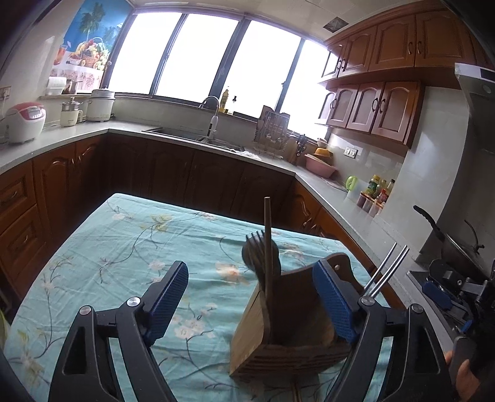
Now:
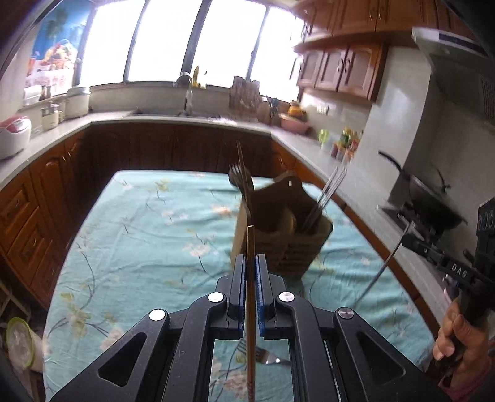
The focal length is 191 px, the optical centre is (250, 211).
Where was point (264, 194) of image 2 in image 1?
[293, 283]
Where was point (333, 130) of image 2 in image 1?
[361, 177]
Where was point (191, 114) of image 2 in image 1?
[213, 141]
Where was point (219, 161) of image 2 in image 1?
[236, 198]
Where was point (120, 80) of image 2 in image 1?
[146, 92]
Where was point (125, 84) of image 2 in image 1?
[151, 98]
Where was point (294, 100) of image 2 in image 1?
[322, 139]
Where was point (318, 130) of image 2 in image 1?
[345, 176]
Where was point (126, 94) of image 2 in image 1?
[150, 107]
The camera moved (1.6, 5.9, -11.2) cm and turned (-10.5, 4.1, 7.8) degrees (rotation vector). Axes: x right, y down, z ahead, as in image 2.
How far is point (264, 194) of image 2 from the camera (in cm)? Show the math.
Same point in image 1: (293, 283)
Lens distortion: too large to triangulate
Depth by eye ≈ 29.9 cm
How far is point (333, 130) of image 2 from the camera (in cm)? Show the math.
Same point in image 1: (361, 177)
Lens distortion: too large to triangulate
Depth by eye ≈ 142.8 cm
